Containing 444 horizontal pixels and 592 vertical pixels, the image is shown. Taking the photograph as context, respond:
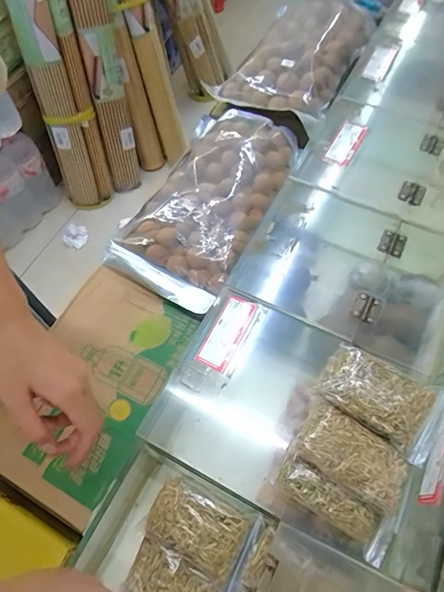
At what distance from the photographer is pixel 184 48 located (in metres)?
1.63

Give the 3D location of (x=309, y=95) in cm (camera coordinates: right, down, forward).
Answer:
(13.9, -32.2, 66.6)

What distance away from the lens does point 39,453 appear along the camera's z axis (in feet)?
1.54

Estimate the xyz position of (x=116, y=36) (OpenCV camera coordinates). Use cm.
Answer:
(-32.6, -79.8, 123.9)

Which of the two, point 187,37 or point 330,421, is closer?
point 330,421

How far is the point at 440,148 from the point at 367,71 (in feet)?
0.72

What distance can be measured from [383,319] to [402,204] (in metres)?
0.16

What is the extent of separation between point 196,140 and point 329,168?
0.776 ft

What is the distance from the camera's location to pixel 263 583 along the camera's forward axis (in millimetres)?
351

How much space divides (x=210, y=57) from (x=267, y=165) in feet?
4.49

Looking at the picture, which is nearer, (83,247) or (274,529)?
(274,529)

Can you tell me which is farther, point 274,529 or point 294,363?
point 294,363

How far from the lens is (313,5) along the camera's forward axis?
81.6 cm

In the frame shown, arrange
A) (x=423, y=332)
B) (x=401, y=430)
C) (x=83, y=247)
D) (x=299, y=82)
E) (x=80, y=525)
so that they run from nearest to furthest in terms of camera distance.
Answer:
1. (x=401, y=430)
2. (x=80, y=525)
3. (x=423, y=332)
4. (x=299, y=82)
5. (x=83, y=247)

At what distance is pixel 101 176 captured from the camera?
4.704ft

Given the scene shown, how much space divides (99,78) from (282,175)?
90.8cm

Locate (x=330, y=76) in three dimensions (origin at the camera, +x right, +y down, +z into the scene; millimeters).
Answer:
(184, -374, 709)

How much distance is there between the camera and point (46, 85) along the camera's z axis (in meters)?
1.19

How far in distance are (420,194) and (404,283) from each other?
0.12m

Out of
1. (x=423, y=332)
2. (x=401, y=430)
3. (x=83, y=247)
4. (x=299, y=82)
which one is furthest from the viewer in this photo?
(x=83, y=247)

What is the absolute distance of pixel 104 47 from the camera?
1199 mm

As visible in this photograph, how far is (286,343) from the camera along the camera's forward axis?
0.57 metres

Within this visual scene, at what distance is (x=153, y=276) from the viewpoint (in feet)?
1.89
